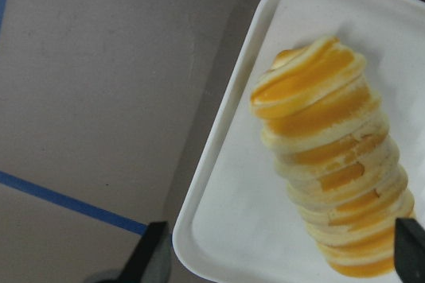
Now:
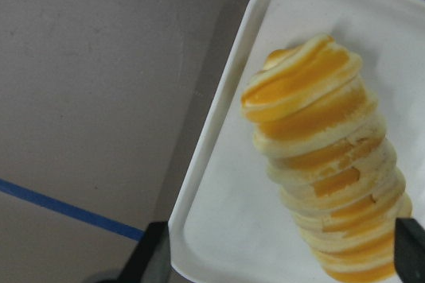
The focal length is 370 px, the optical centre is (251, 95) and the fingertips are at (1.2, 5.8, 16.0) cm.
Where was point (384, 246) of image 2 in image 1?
[387, 239]
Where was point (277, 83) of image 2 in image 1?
[285, 81]
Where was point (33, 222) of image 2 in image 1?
[43, 219]
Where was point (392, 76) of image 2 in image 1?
[395, 75]
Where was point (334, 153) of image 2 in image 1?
[340, 148]
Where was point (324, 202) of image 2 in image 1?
[330, 196]
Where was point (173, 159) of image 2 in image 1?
[183, 156]
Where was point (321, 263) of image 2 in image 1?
[326, 257]
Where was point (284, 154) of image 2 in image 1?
[291, 150]
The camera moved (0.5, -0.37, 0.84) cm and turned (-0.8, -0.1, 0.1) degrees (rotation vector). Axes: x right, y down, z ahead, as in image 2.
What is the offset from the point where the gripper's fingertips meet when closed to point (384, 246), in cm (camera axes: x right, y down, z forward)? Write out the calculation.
Same point in image 1: (387, 239)
Lens distortion: small
Corrected for the turn = (387, 239) rotated by (0.8, 0.1, -0.1) degrees = (387, 233)
Shift in y = 233 − 246 = -13 px
Pixels from centre = 233 − 95 = 138 px
Depth = (focal length × move down − pixels from centre × move ahead) ÷ shift = (370 × (-0.37) − 138 × 0.84) ÷ (-13) = (-136.9 − 115.92) ÷ (-13) = -252.82 ÷ (-13) = 19.4 cm
Right of the camera = (x − centre x) × depth ÷ focal length = (384 − 251) × 19.4 ÷ 370 = 7.0 cm
Down from the camera = (y − centre y) × depth ÷ focal length = (246 − 95) × 19.4 ÷ 370 = 7.9 cm
From the fingertips = (right, down, depth) − fingertips = (7.0, 7.9, 19.4) − (1.2, 5.8, 16.0) = (5.8, 2.1, 3.4) cm
Between the fingers? no
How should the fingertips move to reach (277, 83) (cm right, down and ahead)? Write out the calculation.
Same point in image 1: (285, 81)
Lens distortion: small
Corrected for the turn = (285, 81) rotated by (0.8, 0.1, -0.1) degrees = (286, 76)
Shift in x = 286 − 277 = 9 px, too small to triangulate
Depth ≈ 17.4 cm
Right of the camera = (x − centre x) × depth ÷ focal length = (277 − 251) × 17.4 ÷ 370 = 1.2 cm
Down from the camera = (y − centre y) × depth ÷ focal length = (83 − 95) × 17.4 ÷ 370 = -0.6 cm
From the fingertips = (right, down, depth) − fingertips = (1.2, -0.6, 17.4) − (1.2, 5.8, 16.0) = (0.0, -6.4, 1.4) cm
Between the fingers? no
